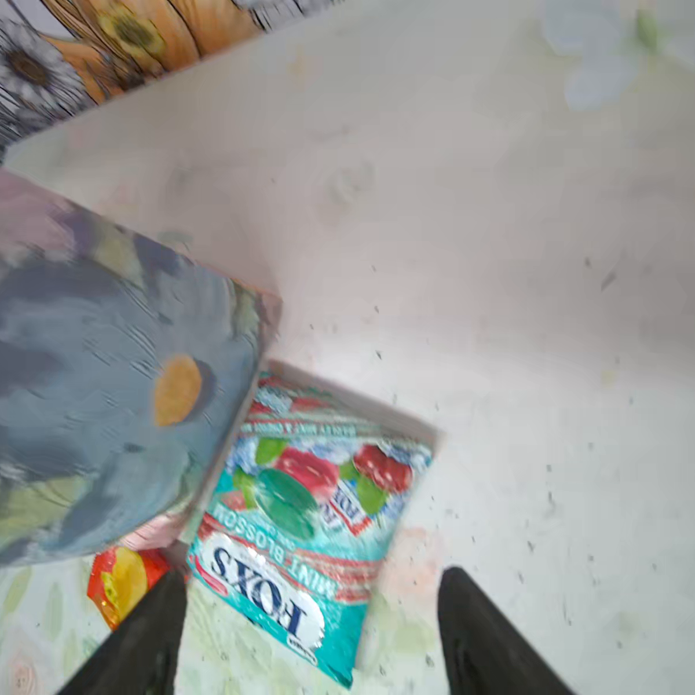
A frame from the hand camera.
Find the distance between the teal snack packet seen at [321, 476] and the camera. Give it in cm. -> About 23.8 cm.
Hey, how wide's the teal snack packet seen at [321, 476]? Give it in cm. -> roughly 11.7 cm
